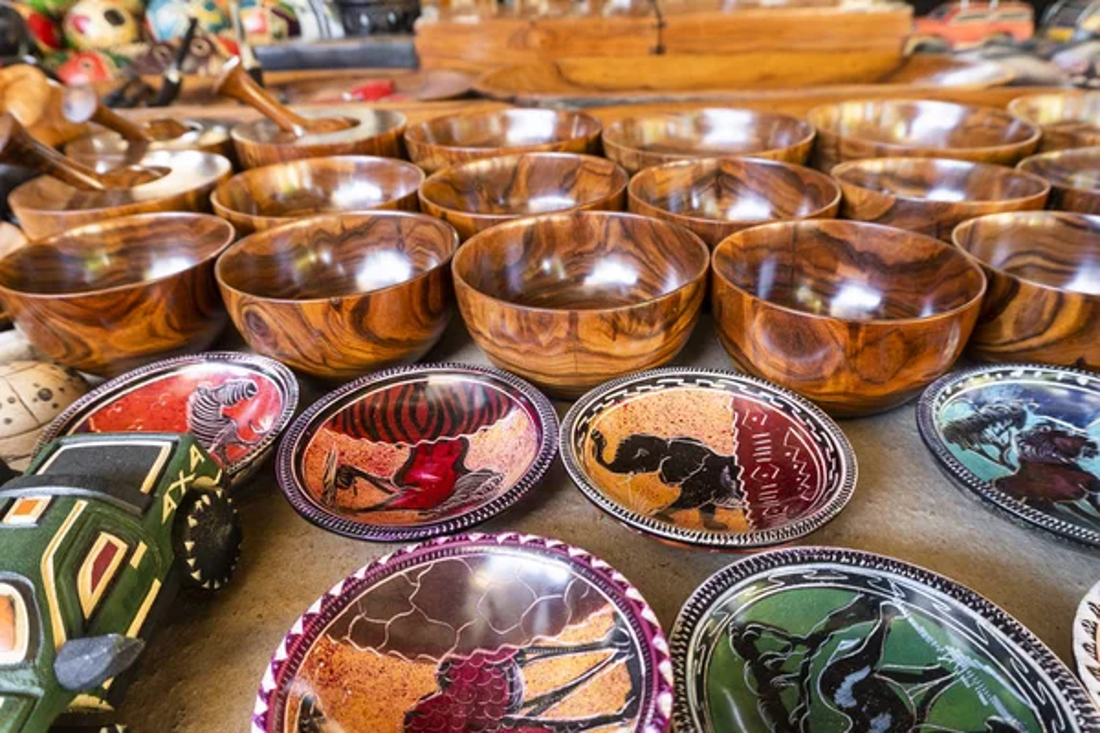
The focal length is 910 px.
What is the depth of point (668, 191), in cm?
59.9
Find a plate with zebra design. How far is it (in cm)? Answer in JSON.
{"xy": [417, 453], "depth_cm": 43.6}
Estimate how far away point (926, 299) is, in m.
0.487
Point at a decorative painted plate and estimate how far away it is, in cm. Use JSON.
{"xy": [708, 457], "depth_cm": 42.5}
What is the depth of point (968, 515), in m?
0.408
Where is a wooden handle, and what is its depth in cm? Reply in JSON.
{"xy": [259, 99], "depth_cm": 67.2}
